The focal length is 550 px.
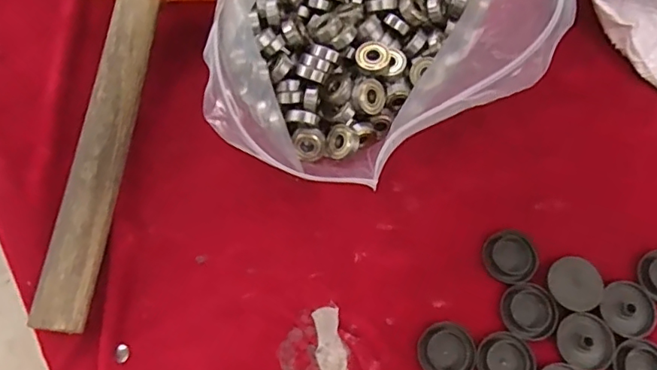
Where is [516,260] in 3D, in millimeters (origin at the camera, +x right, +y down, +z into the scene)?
(115, 46, 339)

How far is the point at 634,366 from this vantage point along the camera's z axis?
318mm

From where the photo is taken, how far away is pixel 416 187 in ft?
1.186

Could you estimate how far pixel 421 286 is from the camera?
0.338 metres

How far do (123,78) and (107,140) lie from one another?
4.2 centimetres

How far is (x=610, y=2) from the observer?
386 millimetres

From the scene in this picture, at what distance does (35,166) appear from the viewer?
1.165ft

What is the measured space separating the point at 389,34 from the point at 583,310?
20.6 cm

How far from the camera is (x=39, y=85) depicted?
37.2 centimetres

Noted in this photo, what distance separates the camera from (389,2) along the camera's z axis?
13.87 inches

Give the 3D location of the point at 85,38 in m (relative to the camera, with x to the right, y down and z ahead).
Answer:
(-0.172, -0.103, 0.392)

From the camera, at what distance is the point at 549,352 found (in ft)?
1.051

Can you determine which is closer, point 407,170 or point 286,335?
point 286,335

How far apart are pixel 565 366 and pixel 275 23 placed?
0.265m

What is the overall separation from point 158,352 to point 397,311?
0.141m

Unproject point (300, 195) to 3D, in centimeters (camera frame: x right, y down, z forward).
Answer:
(-1.8, 0.7, 35.4)

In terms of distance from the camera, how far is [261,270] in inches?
13.31

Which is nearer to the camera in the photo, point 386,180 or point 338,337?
point 338,337

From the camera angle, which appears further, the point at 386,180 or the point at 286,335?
the point at 386,180

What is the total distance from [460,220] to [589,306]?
90 mm

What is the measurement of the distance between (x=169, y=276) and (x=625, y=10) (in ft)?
1.169
